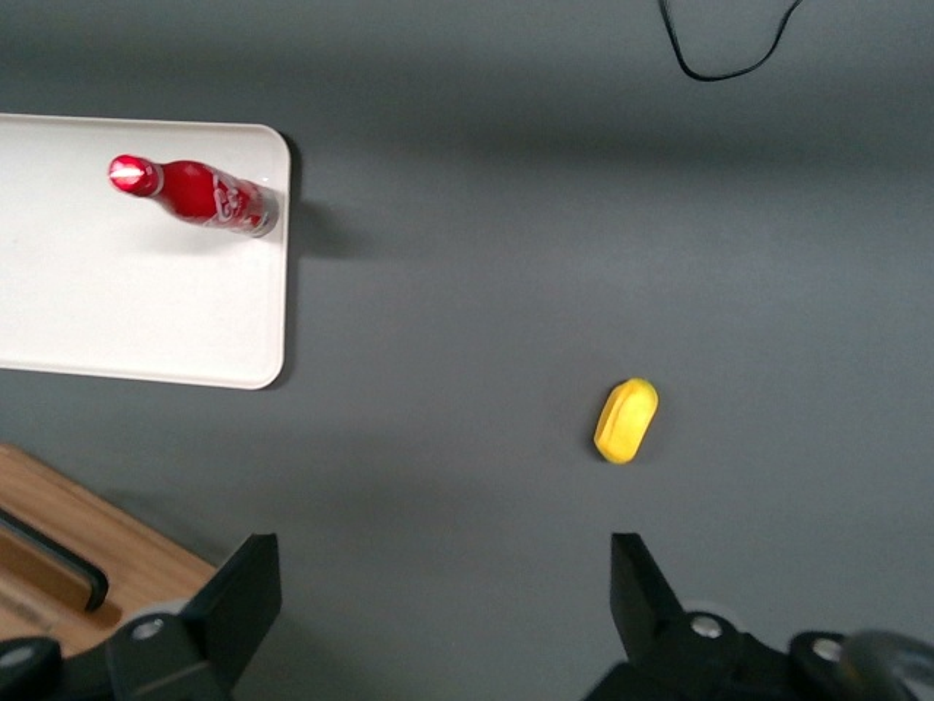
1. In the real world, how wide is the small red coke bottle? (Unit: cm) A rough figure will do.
5
